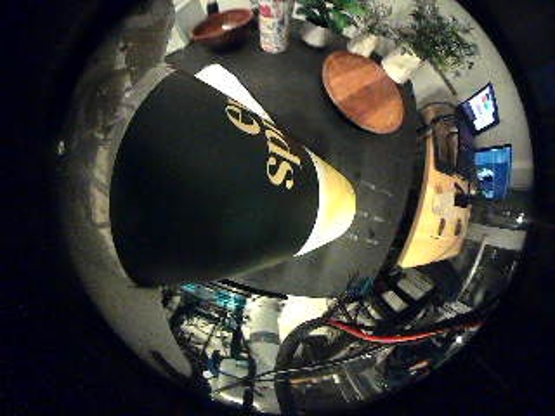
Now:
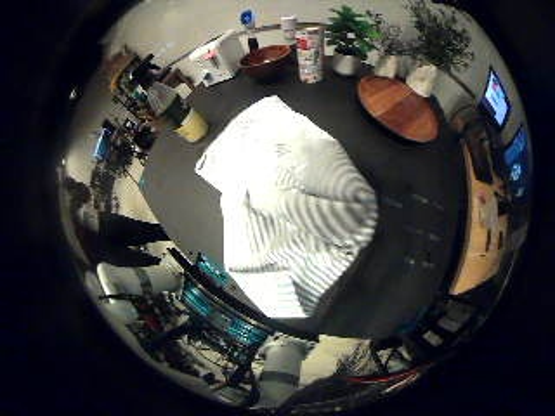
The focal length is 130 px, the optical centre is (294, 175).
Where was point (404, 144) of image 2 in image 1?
[361, 132]
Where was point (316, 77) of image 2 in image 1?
[278, 47]
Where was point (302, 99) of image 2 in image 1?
[259, 73]
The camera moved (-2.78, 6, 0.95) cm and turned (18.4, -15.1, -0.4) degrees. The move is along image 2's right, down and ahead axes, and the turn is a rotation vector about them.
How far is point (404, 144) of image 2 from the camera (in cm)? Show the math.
Same point in image 1: (361, 132)
Lens distortion: too large to triangulate
Depth by eye ~ 26.6 cm
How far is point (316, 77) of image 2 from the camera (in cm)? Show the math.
Same point in image 1: (278, 47)
Lens distortion: too large to triangulate
Depth by eye ~ 34.6 cm
